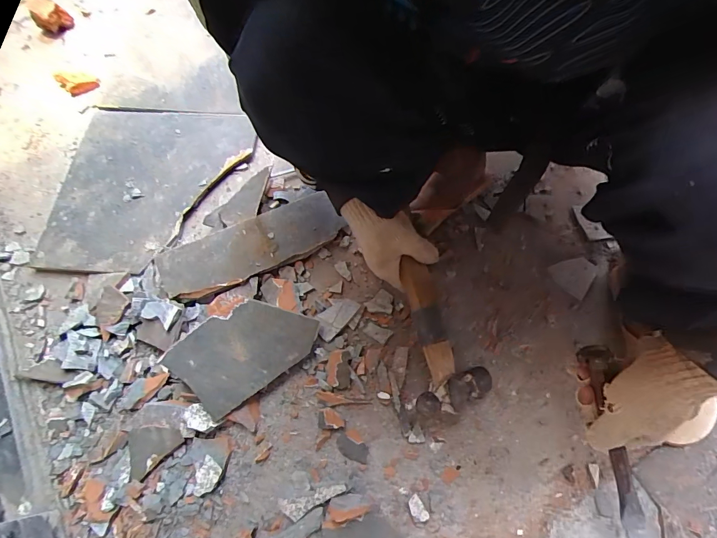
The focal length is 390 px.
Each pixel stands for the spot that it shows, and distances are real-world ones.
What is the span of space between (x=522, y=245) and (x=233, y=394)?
44.0 centimetres

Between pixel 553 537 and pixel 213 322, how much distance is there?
0.461 meters

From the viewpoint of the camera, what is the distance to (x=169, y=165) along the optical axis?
0.625 meters

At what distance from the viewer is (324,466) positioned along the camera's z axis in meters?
0.469

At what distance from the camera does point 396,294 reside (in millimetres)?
544

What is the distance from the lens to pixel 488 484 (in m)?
0.457

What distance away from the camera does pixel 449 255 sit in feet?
1.852

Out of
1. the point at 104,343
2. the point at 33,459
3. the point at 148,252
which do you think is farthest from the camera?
the point at 148,252

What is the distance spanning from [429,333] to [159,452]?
1.133 feet

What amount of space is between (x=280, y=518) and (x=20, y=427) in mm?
314

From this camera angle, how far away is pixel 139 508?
0.442 metres

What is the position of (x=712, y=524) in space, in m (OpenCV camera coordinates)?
(0.379, 0.273, 0.418)

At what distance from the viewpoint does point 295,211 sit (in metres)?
0.580

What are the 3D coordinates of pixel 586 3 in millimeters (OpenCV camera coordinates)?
(113, -132, 194)

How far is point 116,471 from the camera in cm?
45.9

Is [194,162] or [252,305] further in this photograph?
[194,162]

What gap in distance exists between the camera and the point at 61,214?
0.580 meters

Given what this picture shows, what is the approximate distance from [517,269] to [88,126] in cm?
74.2

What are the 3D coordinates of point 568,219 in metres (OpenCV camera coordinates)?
(0.310, -0.073, 0.577)

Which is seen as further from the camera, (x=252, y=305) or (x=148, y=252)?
(x=148, y=252)

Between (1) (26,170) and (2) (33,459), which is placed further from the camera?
(1) (26,170)

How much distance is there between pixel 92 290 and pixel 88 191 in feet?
0.540

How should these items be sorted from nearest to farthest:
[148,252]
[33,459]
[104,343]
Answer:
[33,459] < [104,343] < [148,252]
